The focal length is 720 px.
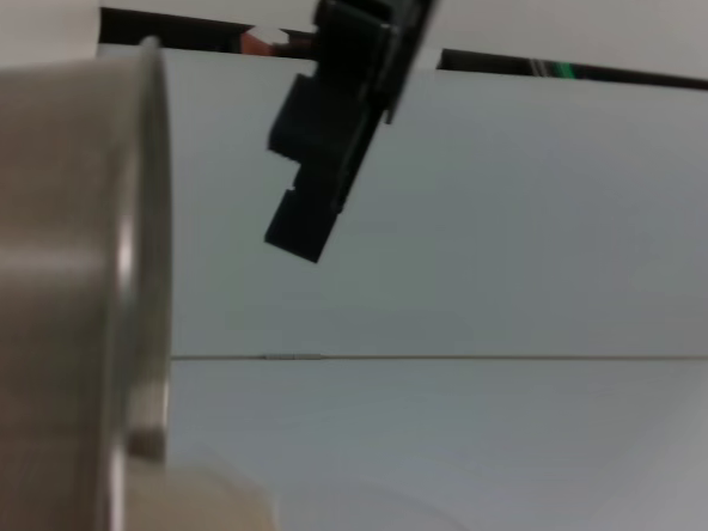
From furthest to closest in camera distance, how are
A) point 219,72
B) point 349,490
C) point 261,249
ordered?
1. point 219,72
2. point 261,249
3. point 349,490

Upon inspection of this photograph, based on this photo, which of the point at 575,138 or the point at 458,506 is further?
the point at 575,138

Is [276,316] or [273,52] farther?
[273,52]

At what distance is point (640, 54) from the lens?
87.5cm

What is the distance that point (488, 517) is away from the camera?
1.672 ft

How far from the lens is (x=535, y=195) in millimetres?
736

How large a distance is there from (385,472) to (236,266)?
0.717 feet

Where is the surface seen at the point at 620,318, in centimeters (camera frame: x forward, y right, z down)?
(64.3, 23.7, 4.7)

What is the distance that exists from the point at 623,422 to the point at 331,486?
243 millimetres

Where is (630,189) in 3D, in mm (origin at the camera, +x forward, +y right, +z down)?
(747, 285, -78)

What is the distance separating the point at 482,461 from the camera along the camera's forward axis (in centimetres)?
53.6

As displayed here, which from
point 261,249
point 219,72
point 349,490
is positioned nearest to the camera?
point 349,490

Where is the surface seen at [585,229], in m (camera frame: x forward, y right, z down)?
(0.710, 0.227, -0.036)

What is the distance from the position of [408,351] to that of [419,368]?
0.018 m

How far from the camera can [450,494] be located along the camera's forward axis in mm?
514

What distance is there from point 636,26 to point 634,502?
0.564 metres

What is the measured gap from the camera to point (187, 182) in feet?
2.221

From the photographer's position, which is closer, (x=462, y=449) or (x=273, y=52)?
(x=462, y=449)

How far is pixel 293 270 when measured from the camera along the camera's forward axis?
24.64 inches

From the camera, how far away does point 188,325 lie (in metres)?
0.573

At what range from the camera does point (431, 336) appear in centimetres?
60.3

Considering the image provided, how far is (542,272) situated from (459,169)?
15.0 centimetres

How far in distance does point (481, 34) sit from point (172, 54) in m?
0.350
